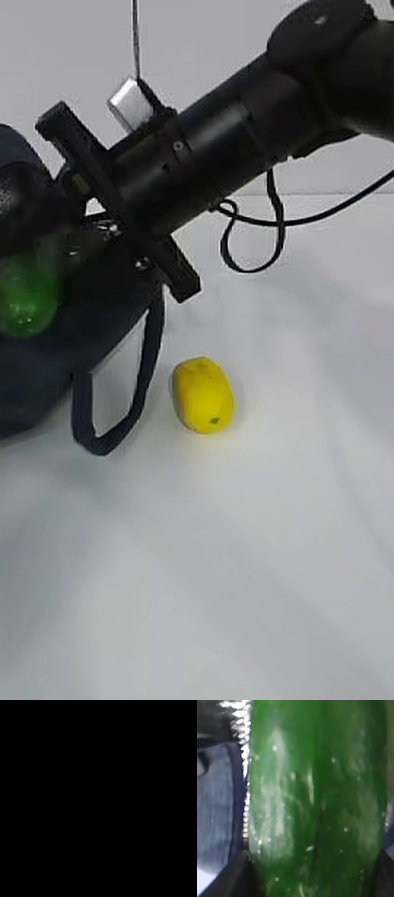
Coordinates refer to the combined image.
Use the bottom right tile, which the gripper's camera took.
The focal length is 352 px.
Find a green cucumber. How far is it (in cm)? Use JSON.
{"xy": [317, 783], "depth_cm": 9.0}
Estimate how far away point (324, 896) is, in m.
0.10
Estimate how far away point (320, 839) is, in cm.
9.4
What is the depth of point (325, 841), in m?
0.10
